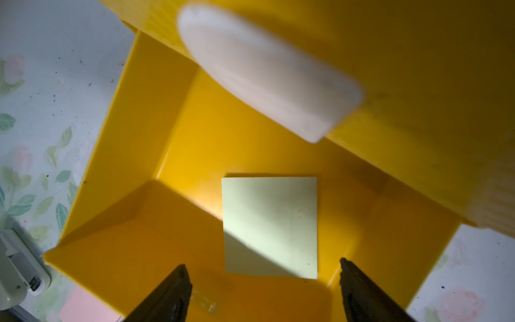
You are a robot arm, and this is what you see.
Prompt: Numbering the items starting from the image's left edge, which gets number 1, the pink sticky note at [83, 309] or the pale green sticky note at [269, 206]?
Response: the pink sticky note

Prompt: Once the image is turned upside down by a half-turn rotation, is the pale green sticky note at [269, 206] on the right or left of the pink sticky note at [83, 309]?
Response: left

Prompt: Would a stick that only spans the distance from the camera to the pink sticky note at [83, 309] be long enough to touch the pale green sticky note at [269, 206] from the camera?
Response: yes

